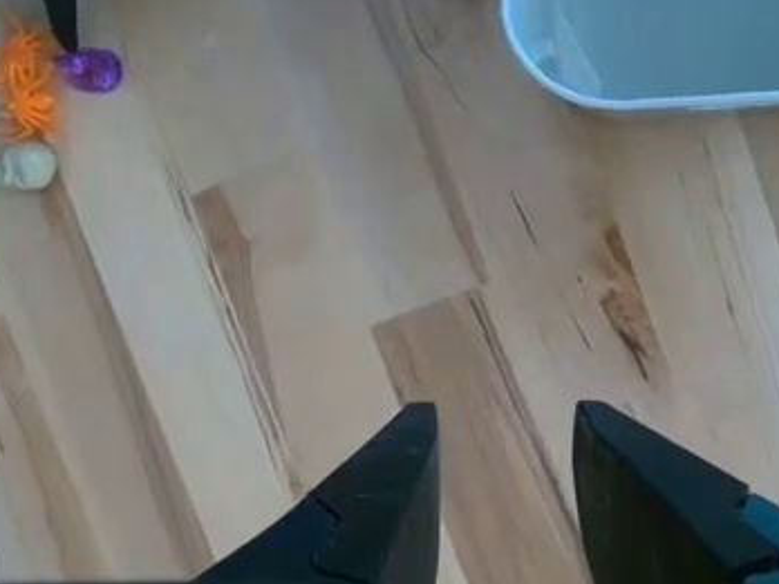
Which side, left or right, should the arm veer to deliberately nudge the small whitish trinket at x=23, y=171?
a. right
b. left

b

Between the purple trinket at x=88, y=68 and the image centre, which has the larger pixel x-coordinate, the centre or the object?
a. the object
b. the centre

b

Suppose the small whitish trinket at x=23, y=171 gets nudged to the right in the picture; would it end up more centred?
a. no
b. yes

b

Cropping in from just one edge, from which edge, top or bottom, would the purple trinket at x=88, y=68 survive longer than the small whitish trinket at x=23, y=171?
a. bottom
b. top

a

